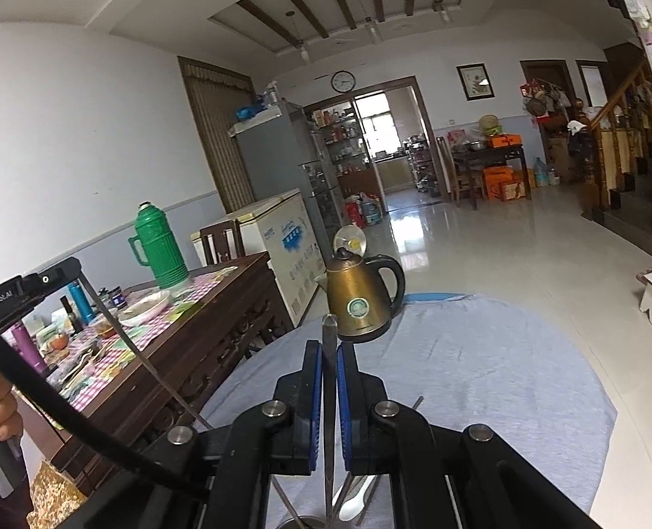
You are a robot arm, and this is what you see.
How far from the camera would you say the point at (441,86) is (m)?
4.020m
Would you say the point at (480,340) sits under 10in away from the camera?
no
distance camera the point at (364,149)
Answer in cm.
487.4cm
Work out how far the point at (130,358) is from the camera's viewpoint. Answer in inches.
23.4in
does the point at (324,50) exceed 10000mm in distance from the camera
no
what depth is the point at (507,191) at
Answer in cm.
372.0cm
